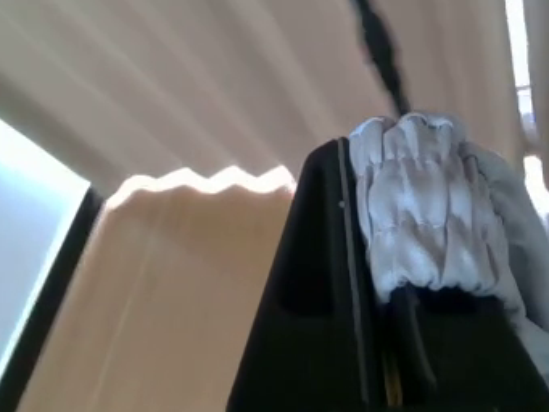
**Okay, the spot at pixel <136, 44> versus the spot at pixel <499, 23>: which one's closer to the camera?**
spot at pixel <499, 23>

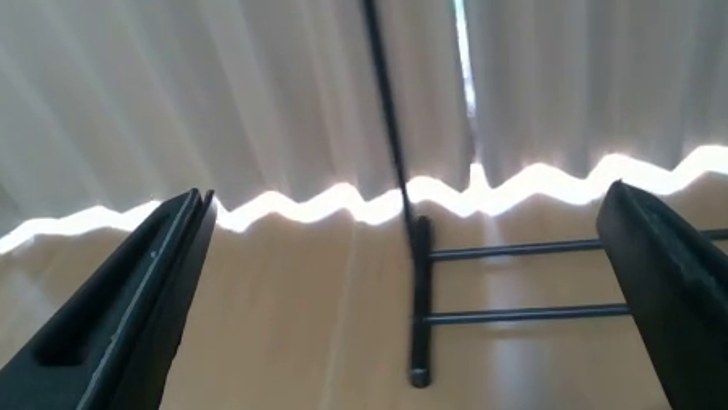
**Okay, the spot at pixel <391, 0> versus the spot at pixel <445, 192>: which one's closer to the camera?**
spot at pixel <391, 0>

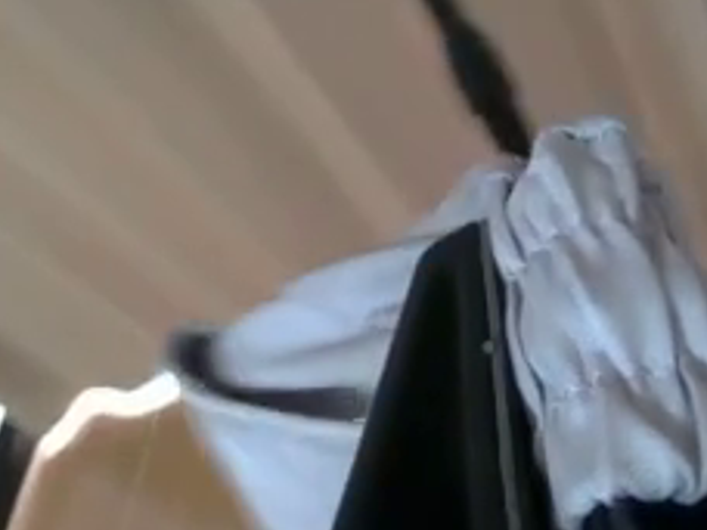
**Okay, the spot at pixel <44, 522> versus the spot at pixel <320, 240>: which one's closer to the camera?**
spot at pixel <320, 240>

